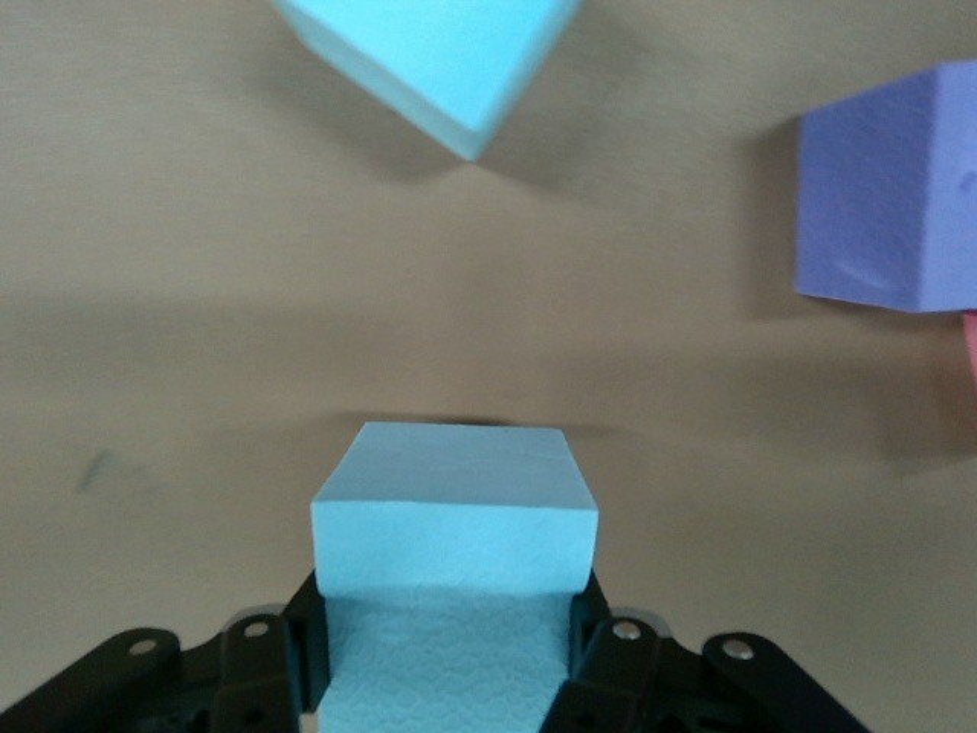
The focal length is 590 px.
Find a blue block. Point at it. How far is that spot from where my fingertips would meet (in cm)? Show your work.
Where the fingertips would meet: pixel (456, 596), depth ≈ 16.4 cm
Blue block: pixel (887, 206), depth ≈ 15.8 cm
Ahead = object depth - fingertip depth = 15.8 - 16.4 = -0.6 cm
Right of the fingertips ≈ 11.6 cm
Down from the fingertips ≈ -10.7 cm
Straight-line distance = sqrt(ahead^2 + right^2 + down^2) = sqrt((-0.6)^2 + 11.6^2 + (-10.7)^2) = 15.8 cm
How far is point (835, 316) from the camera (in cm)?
20.9
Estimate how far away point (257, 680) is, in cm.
9.3
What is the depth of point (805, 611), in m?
0.236
